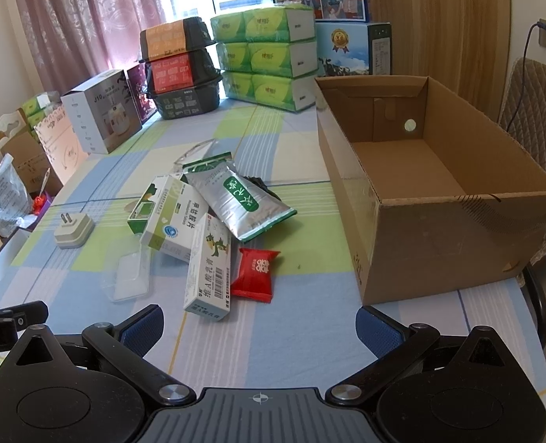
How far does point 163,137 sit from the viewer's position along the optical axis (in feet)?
2.12

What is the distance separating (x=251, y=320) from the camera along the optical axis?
280 millimetres

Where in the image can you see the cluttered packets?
[218,217]

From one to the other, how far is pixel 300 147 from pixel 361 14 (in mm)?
366

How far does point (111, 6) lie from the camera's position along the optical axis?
112.4 cm

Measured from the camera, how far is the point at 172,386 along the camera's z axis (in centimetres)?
5.6

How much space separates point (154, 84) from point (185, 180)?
14.60 inches

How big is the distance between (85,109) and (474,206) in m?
0.73

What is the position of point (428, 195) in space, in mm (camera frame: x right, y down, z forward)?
(225, -40, 386)

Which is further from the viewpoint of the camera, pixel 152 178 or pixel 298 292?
pixel 152 178

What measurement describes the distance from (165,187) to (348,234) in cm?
24.2

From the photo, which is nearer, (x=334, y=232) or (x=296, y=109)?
(x=334, y=232)

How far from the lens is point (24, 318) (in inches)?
5.86

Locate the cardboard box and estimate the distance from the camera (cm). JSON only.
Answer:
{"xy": [437, 217], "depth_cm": 19.7}

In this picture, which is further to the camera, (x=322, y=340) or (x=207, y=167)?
(x=207, y=167)

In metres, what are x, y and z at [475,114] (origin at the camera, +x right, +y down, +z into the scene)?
(0.277, -0.149, 0.313)

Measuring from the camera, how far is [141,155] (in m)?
0.60

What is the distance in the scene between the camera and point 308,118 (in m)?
0.61

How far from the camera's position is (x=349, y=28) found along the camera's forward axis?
0.52m
